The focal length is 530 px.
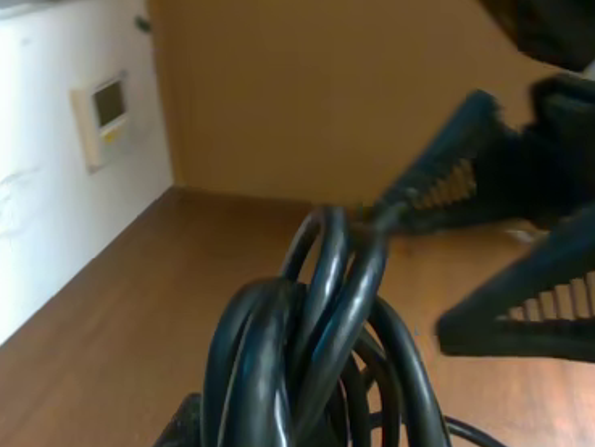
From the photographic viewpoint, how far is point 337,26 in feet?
2.706

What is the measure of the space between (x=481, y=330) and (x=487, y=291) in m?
0.013

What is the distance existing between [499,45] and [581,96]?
2.092ft

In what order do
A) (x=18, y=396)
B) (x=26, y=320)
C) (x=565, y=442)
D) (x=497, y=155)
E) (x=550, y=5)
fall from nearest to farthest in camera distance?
(x=550, y=5), (x=497, y=155), (x=565, y=442), (x=18, y=396), (x=26, y=320)

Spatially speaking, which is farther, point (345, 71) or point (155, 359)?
point (345, 71)

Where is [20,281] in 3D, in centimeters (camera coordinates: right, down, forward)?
(-36.4, 7.6, 65.8)

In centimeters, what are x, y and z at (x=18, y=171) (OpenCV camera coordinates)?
(-35.2, -6.5, 63.6)

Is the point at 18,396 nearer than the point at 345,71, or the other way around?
the point at 18,396

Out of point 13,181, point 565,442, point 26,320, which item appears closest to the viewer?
point 565,442

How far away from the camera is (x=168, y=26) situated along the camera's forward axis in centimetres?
89.6

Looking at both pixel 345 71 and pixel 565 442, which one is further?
pixel 345 71

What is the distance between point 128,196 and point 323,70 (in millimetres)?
389

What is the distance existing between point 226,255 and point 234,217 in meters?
0.127

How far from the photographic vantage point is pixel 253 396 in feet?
0.245

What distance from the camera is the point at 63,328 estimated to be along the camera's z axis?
66.8 centimetres

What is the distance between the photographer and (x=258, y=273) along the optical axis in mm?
779

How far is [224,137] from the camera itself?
0.965 metres

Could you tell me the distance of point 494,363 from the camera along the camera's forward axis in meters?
0.622

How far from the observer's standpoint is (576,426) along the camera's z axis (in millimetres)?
545

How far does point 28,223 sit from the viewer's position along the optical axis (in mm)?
664

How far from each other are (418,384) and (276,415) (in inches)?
1.35

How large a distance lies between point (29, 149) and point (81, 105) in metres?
0.112

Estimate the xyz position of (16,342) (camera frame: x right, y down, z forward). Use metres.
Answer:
(-0.361, 0.153, 0.642)
